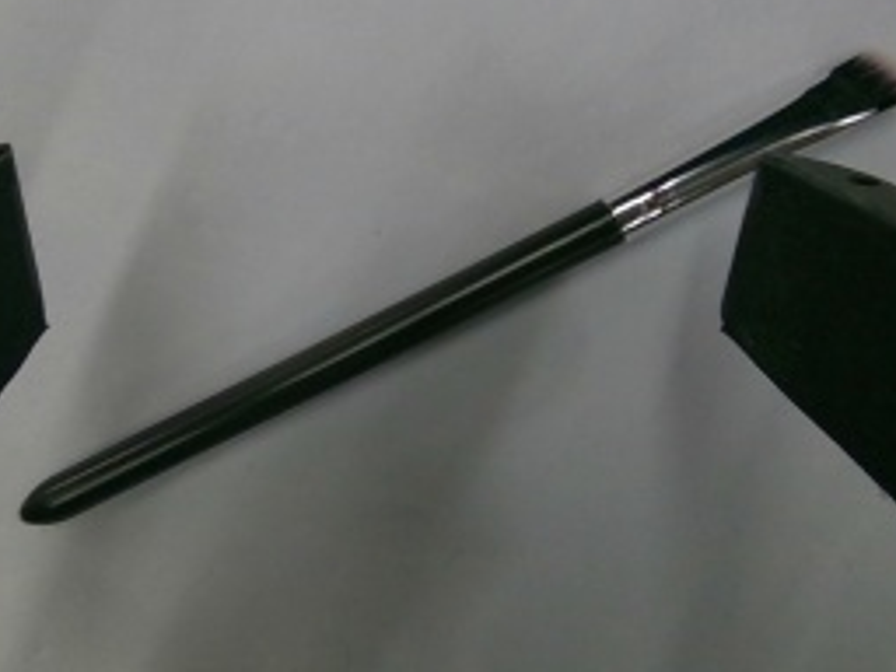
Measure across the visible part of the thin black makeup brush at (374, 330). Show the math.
Physical span: about 15.9 cm
Endpoints: (22, 507), (895, 70)
Span in pixels = sqrt((895 - 22)^2 + (507 - 70)^2) = 976 px
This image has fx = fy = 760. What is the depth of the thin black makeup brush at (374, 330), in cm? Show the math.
Depth = focal length * physical span / span in pixels = 760 * 15.9 / 976 = 12.4 cm
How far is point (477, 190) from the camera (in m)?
0.12
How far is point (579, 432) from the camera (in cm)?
12.2
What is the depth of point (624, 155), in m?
0.12
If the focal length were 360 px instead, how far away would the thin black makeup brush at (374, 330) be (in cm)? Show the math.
Depth = focal length * physical span / span in pixels = 360 * 15.9 / 976 = 5.9 cm
